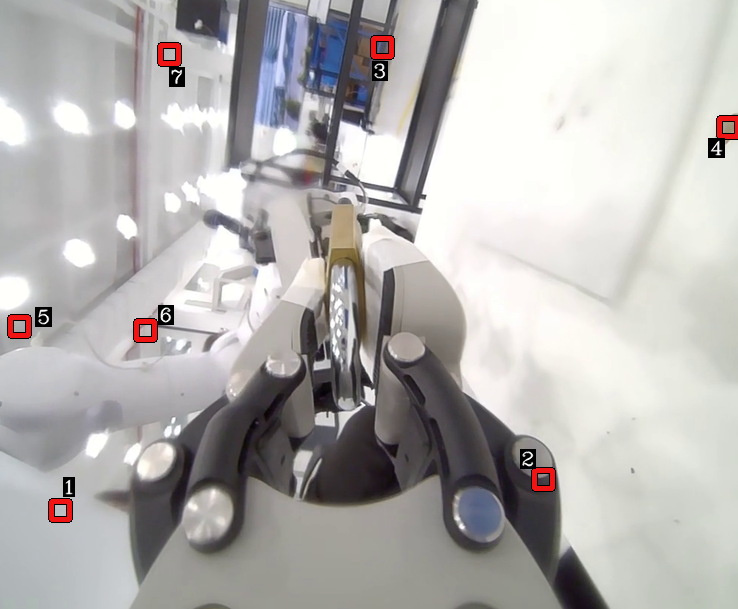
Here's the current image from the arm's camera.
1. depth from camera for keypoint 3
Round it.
365 centimeters.
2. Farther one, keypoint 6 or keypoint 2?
Keypoint 6.
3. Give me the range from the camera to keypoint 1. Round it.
26 centimeters.
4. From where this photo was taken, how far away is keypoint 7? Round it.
423 centimeters.
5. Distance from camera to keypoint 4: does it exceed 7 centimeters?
Yes.
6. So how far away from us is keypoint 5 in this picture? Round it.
379 centimeters.
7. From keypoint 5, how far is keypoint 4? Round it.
550 centimeters.
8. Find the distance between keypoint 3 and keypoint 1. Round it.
453 centimeters.
